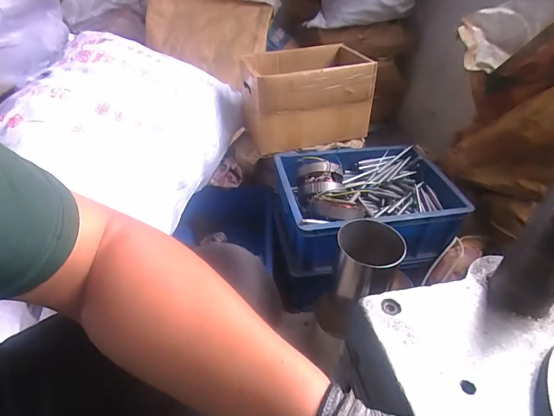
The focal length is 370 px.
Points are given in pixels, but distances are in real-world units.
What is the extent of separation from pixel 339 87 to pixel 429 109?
714 millimetres

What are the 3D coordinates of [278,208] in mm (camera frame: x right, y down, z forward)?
(4, 1, 1047)

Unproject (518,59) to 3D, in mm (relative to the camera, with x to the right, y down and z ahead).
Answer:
(556, -341, 855)

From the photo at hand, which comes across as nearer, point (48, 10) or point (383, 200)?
point (383, 200)

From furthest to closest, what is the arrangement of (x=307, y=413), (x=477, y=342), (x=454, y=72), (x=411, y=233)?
(x=454, y=72), (x=411, y=233), (x=477, y=342), (x=307, y=413)

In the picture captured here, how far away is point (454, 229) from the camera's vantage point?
2.824 feet

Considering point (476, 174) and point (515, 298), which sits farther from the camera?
point (476, 174)

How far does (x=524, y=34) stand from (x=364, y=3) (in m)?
0.610

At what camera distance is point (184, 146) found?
83.0 centimetres

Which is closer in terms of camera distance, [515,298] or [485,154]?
[515,298]

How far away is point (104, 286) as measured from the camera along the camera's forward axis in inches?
11.08

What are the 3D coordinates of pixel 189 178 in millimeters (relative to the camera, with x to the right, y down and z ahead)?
(-186, -62, 790)

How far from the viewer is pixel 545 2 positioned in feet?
3.070

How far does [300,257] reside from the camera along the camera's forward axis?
0.829 metres

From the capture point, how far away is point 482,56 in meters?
0.960

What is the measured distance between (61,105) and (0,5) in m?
0.973

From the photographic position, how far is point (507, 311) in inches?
16.37

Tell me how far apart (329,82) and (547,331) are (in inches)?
27.56

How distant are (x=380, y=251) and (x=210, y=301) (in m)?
0.526

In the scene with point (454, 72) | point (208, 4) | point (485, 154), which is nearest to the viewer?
point (485, 154)

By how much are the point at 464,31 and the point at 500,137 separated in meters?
0.294

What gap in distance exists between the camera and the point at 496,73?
0.899m

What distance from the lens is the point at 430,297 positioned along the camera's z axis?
42.7cm
